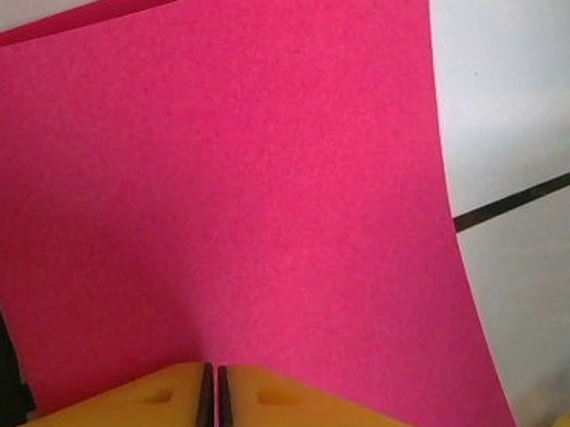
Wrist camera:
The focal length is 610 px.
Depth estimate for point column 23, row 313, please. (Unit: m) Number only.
0.074
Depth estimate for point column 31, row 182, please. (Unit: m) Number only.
0.073
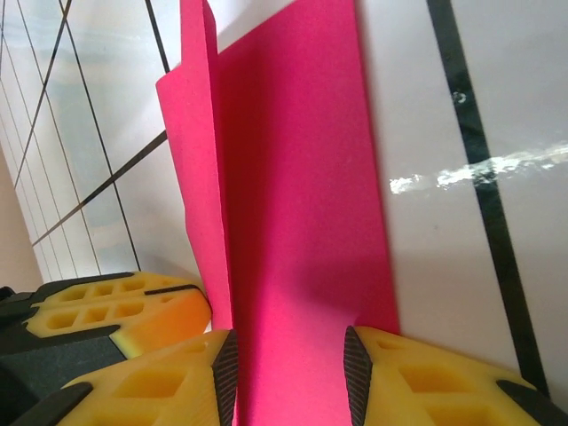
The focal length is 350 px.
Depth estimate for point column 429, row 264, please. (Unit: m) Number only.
0.075
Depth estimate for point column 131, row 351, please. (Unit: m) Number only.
0.121
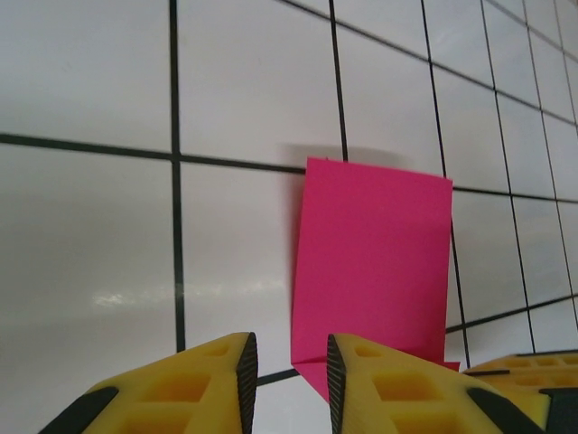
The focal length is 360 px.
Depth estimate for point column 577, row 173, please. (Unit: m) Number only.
0.422
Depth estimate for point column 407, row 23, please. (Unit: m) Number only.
0.268
